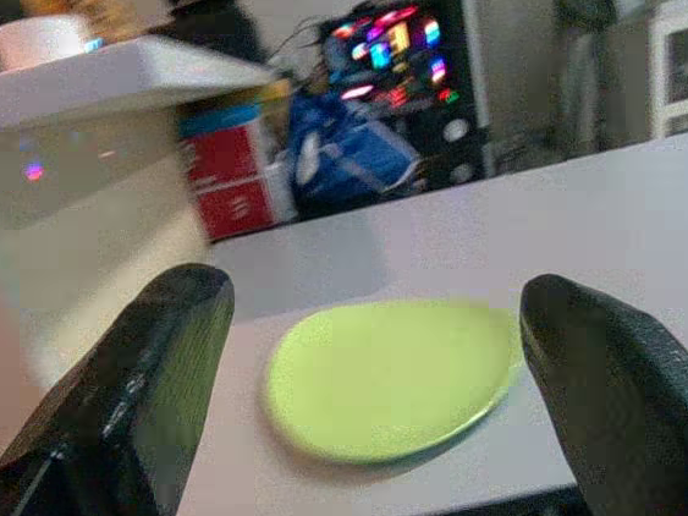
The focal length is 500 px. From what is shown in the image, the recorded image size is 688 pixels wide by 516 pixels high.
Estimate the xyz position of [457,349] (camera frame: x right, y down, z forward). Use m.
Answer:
(0.097, 0.078, 0.430)

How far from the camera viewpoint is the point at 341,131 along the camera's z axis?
1.013 meters

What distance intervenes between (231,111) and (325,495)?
0.761 m

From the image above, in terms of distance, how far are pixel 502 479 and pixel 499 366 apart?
0.101 m

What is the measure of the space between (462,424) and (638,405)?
0.293 metres

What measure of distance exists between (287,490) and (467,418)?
5.14 inches

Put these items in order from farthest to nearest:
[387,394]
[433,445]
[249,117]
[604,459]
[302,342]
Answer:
[249,117] → [302,342] → [387,394] → [433,445] → [604,459]

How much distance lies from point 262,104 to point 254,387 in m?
0.747

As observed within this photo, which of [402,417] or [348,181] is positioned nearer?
[402,417]

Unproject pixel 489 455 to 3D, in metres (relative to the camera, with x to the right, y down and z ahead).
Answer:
(0.093, 0.126, 0.322)

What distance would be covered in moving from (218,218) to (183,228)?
9.3 cm

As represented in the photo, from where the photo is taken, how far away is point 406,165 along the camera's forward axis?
3.344ft

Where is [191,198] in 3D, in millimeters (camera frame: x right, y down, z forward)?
(-290, -113, 943)

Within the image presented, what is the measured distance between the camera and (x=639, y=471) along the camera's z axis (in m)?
0.067

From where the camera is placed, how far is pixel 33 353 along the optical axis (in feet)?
1.402

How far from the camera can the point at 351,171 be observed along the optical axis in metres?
0.995

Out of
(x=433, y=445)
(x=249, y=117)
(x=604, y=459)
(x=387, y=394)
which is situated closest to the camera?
(x=604, y=459)

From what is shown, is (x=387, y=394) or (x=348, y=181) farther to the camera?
(x=348, y=181)

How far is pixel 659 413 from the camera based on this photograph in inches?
2.45

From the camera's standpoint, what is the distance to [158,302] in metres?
0.080

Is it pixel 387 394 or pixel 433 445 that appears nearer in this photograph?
pixel 433 445

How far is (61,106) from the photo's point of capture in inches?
14.57

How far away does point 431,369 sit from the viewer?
0.413m
